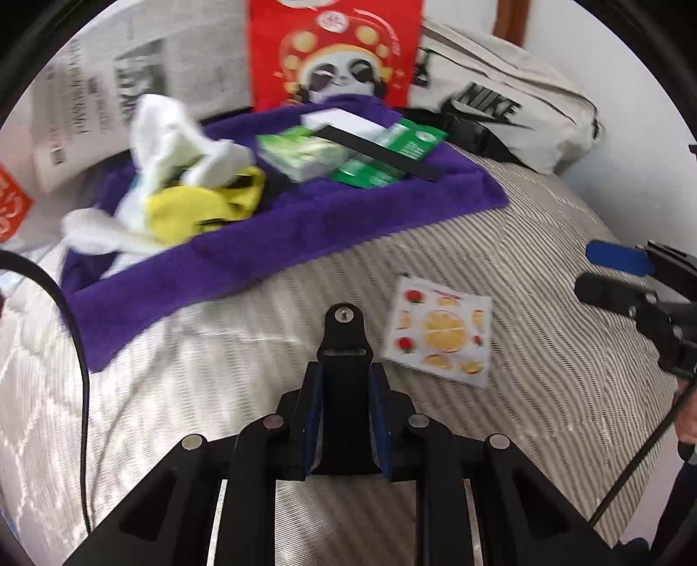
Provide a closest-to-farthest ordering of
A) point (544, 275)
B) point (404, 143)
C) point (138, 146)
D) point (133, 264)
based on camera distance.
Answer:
point (133, 264)
point (138, 146)
point (544, 275)
point (404, 143)

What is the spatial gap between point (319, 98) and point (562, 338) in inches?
14.36

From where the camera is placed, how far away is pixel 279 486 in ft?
0.325

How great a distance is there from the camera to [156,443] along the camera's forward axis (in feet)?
0.331

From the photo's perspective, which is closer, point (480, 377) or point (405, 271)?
point (480, 377)

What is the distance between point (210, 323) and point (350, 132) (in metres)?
0.206

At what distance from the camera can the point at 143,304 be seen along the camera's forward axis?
0.125 m

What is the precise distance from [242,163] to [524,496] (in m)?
0.222

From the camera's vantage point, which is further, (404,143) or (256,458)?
(404,143)

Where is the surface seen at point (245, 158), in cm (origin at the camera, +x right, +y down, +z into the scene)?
(-7.0, -10.1, 16.0)

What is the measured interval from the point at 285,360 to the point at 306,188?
14.4 cm

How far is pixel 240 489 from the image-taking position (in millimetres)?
50

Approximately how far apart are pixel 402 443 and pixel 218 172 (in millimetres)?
170

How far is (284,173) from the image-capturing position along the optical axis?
0.209 metres

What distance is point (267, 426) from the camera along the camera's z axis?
0.075 m

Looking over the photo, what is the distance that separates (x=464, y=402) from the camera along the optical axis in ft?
0.412

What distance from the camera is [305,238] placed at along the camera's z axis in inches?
6.12

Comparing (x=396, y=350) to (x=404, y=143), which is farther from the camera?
(x=404, y=143)

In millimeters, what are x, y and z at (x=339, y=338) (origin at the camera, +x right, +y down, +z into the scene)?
(-2, 19, 134)

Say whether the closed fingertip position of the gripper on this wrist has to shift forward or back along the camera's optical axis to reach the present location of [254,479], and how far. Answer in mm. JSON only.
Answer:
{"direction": "back", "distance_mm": 77}

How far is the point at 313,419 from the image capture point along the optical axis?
0.085 metres

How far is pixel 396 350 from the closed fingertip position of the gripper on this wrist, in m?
0.032

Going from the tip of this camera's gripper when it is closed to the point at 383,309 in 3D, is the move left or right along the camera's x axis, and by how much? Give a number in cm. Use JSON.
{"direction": "right", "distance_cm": 2.3}

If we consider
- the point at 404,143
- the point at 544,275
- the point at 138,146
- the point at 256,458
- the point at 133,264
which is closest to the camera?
the point at 256,458

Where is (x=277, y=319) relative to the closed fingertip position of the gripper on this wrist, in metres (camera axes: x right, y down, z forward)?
(-0.037, -0.025, 0.017)

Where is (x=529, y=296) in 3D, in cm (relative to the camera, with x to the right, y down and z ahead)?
(14.1, -0.4, 16.8)

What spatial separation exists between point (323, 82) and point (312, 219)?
24.8 cm
